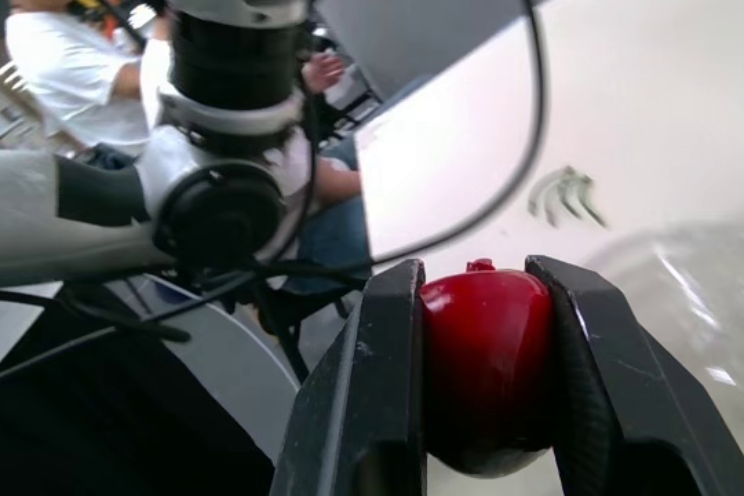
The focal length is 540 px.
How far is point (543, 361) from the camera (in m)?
0.08
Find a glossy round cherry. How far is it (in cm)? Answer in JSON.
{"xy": [487, 369], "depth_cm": 7.4}
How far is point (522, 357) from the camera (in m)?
0.07
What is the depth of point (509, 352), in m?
0.07
